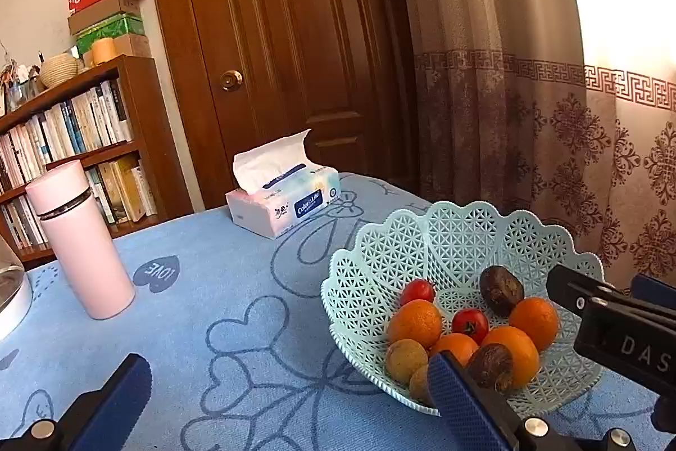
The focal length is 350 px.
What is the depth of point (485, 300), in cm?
23.6
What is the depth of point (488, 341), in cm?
18.8
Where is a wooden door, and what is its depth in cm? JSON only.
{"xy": [281, 26], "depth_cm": 94.9}
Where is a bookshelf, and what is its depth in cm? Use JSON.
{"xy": [68, 150], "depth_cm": 96.1}
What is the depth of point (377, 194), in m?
0.468
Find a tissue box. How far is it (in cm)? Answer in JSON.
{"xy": [281, 201], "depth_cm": 40.4}
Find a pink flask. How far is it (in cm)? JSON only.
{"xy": [82, 240], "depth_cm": 29.4}
